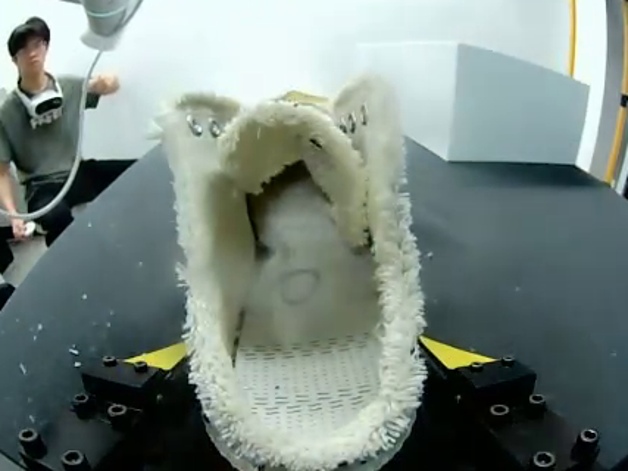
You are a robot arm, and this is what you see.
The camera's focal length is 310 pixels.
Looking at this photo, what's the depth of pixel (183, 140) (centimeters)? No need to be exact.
11
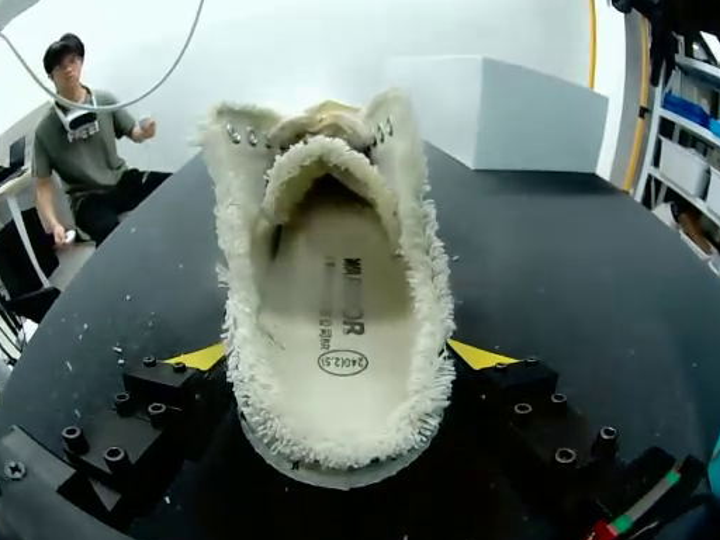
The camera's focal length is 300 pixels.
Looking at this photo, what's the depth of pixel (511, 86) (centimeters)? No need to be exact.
27
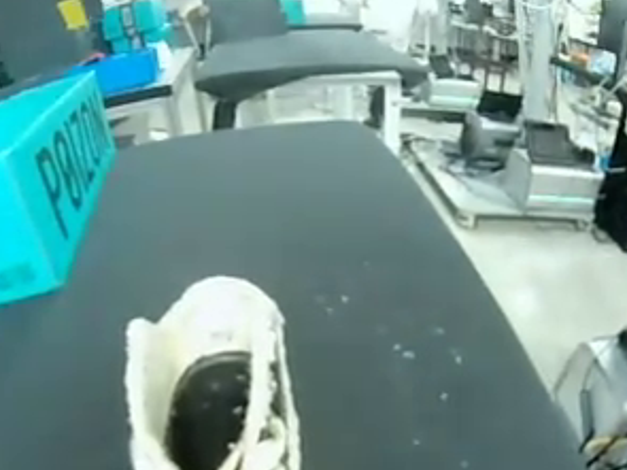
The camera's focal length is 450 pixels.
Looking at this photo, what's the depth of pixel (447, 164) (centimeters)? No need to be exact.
227
